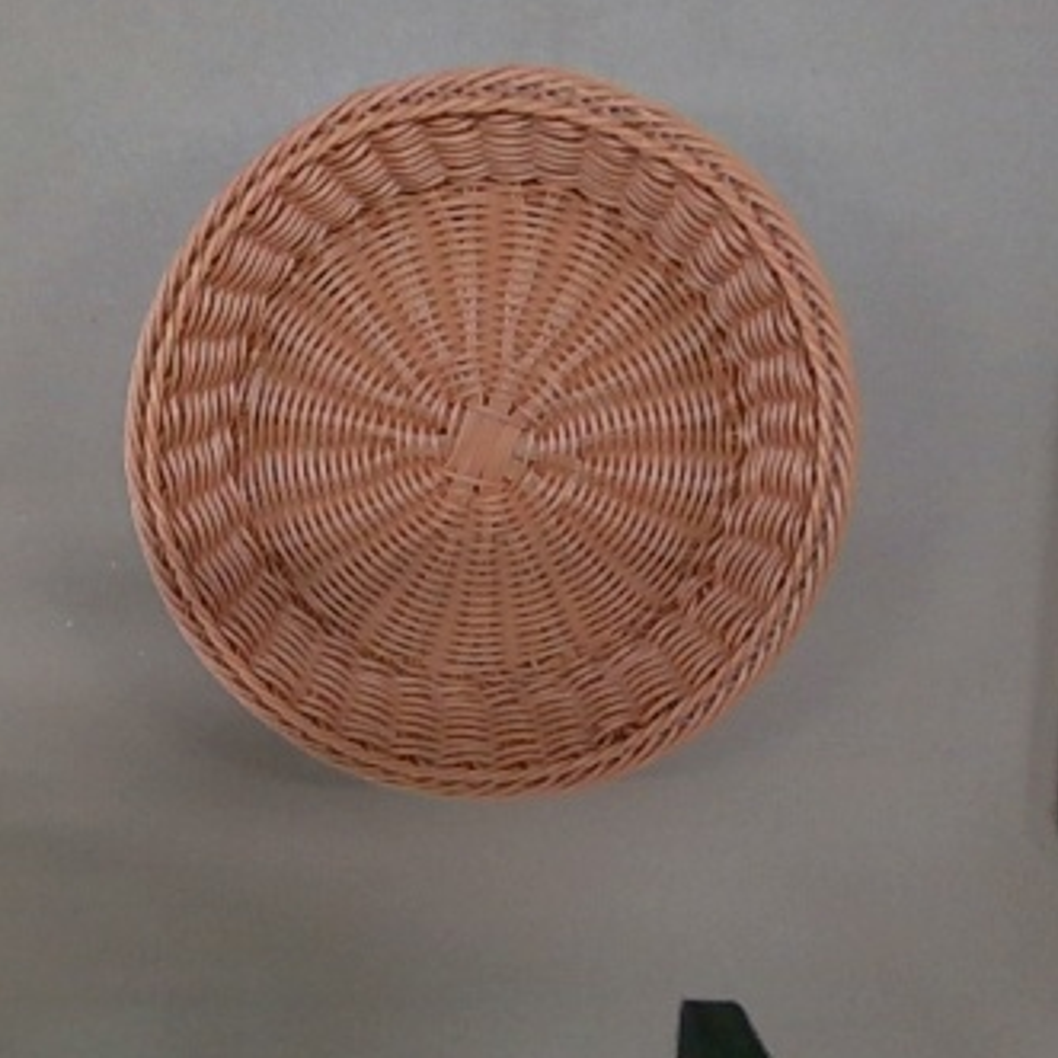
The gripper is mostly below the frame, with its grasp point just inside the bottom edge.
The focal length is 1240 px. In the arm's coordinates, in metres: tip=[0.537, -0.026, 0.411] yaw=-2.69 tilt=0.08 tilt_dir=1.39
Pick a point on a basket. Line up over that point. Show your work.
Basket: at (487, 429)
Spot straight below the gripper: (422, 536)
Offset right in the picture ≈ 0.029 m
Offset up in the picture ≈ 0.047 m
Picture right, in the arm's axes = (cos(yaw), sin(yaw)) = (cos(-2.69), sin(-2.69)) = (-0.900, -0.436)
Picture up, in the arm's axes = (-sin(yaw), cos(yaw)) = (0.436, -0.900)
Move = offset right × picture right + offset up × picture up = 0.029 × (-0.900, -0.436) + 0.047 × (0.436, -0.900) = (-0.006, -0.055) m
New position = tip + move = (0.537, -0.026) + (-0.006, -0.055) = (0.531, -0.081) m
Distance to move = √((-0.006)² + (-0.055)²) = 0.055 m
Already lined up (within 0.02 m)? 0.055 ≥ 0.02, so no
